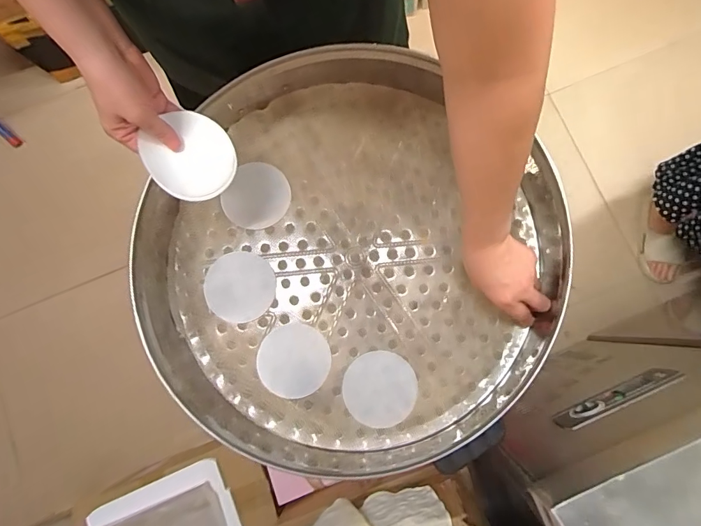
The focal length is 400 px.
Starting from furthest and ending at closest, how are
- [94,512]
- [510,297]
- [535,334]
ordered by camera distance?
[94,512] > [535,334] > [510,297]

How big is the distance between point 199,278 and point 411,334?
0.303 m

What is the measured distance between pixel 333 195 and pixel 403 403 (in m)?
0.297

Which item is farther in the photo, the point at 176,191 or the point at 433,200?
the point at 433,200

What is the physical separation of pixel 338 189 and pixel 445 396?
0.316 m

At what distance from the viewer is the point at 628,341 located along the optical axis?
2.221 feet

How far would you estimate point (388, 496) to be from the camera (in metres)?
0.591

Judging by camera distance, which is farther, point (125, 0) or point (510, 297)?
point (125, 0)

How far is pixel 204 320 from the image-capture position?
0.556 meters

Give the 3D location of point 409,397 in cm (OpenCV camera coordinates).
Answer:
(7.7, 17.3, 50.9)

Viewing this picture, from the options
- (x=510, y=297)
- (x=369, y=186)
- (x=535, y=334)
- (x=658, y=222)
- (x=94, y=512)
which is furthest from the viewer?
(x=658, y=222)

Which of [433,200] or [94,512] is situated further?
[94,512]

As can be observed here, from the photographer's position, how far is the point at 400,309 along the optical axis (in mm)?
535

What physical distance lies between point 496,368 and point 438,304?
0.368 ft

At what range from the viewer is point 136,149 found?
441 mm

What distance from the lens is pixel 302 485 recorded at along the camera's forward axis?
835mm

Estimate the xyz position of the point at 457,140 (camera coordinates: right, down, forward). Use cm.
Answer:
(9.8, -11.3, 35.9)

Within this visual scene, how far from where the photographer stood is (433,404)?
19.94 inches

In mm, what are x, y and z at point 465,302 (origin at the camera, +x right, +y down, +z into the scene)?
(157, 53, 531)

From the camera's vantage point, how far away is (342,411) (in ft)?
1.688

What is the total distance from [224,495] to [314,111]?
2.441 feet

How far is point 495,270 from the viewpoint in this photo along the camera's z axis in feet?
1.478

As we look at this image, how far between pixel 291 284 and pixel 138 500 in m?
0.598
